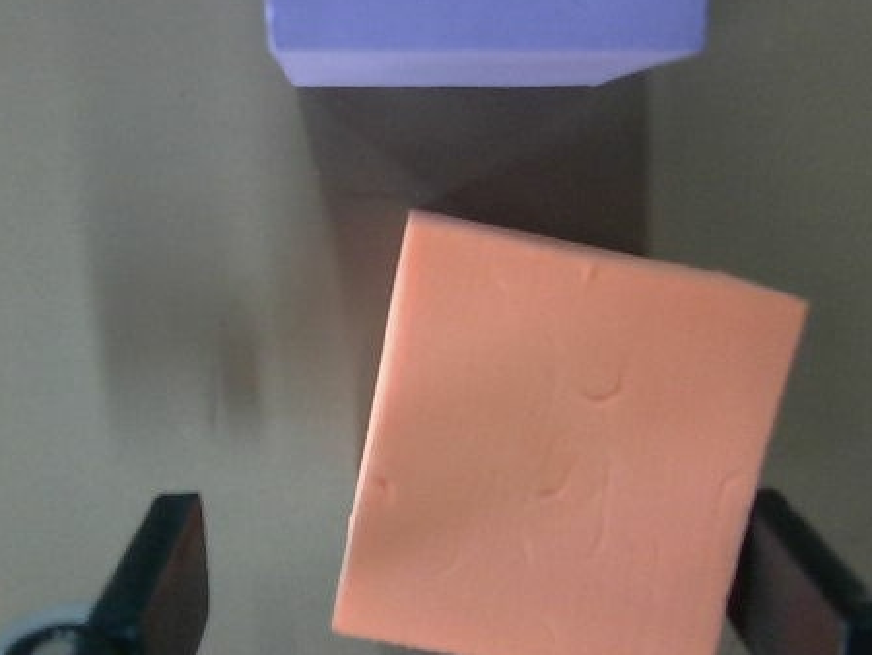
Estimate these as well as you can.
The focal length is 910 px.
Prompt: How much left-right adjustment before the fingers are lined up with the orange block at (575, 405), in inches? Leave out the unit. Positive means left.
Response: -0.6

